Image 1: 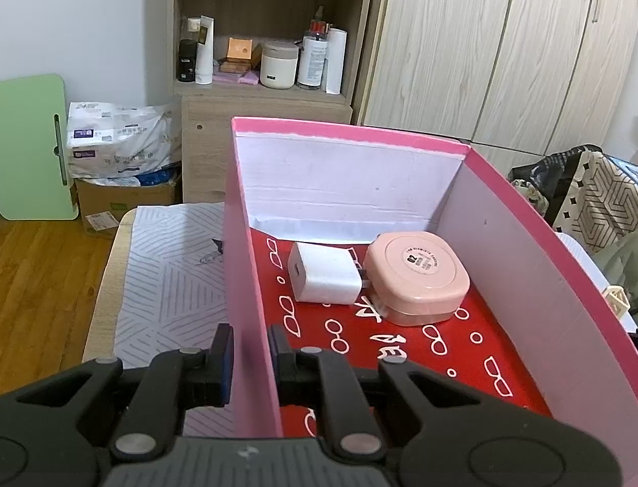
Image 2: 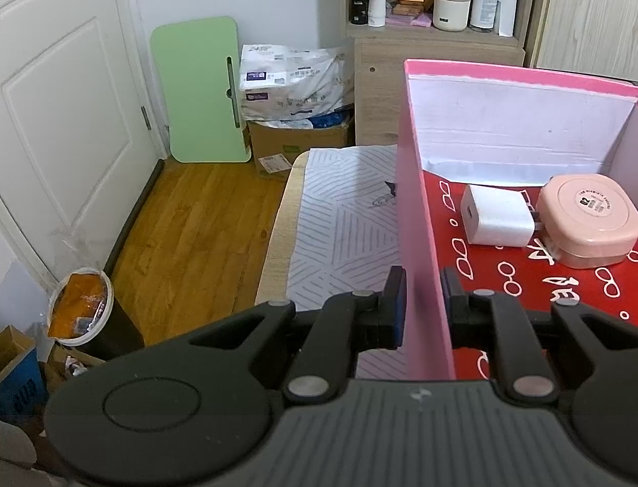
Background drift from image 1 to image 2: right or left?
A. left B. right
B.
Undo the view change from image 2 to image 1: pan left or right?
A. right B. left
B.
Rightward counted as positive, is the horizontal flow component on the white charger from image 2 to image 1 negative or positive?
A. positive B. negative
B.
